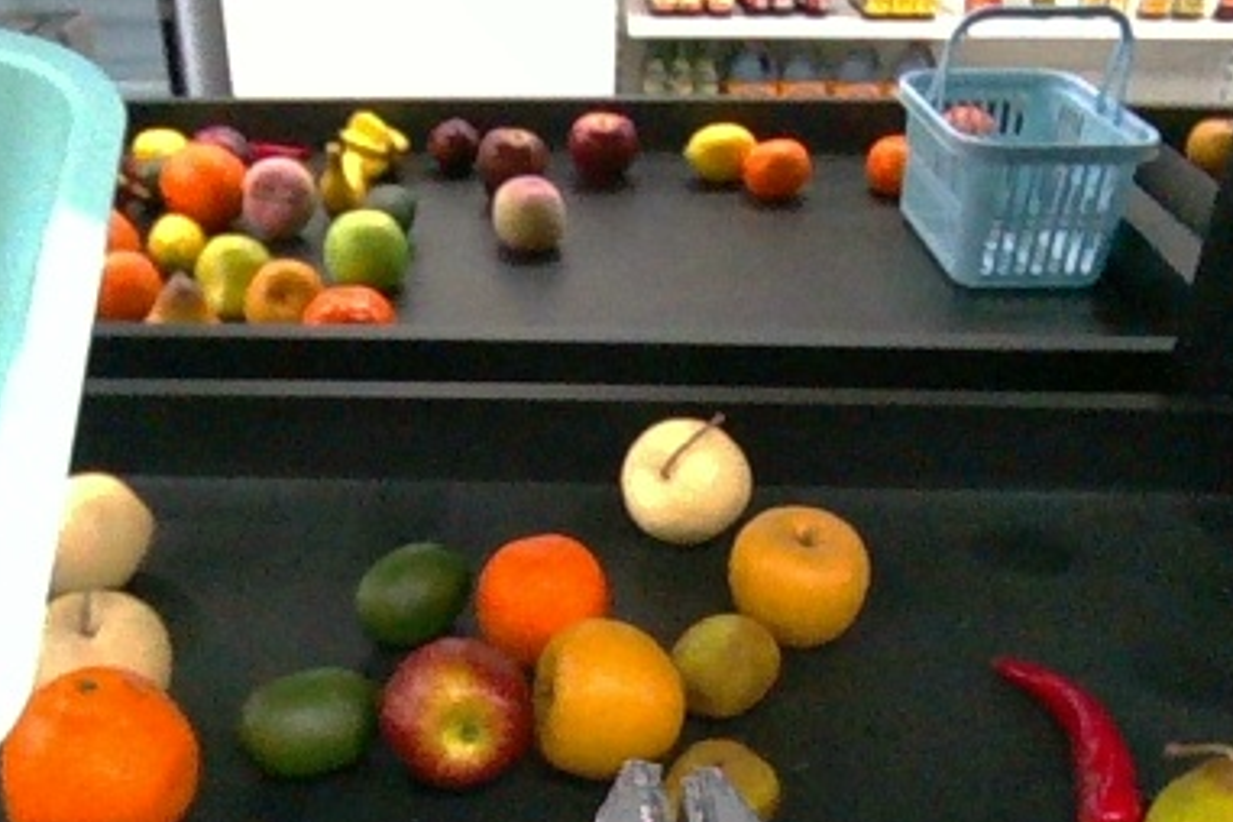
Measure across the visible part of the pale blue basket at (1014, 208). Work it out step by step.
Real span ≈ 25.8 cm
Edge pixels: (912, 151), (1161, 144)
Apparent span = √((1161 - 912)² + (151 - 144)²) = 249 px
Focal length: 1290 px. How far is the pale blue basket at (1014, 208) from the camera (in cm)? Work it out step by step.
Depth = focal length × real span / apparent span = 1290 × 25.8 / 249 = 133.7 cm
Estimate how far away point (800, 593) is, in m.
0.771
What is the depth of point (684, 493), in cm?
86.5
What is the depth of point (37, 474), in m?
0.350
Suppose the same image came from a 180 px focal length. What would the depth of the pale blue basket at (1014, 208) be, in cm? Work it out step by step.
Depth = focal length × real span / apparent span = 180 × 25.8 / 249 = 18.7 cm
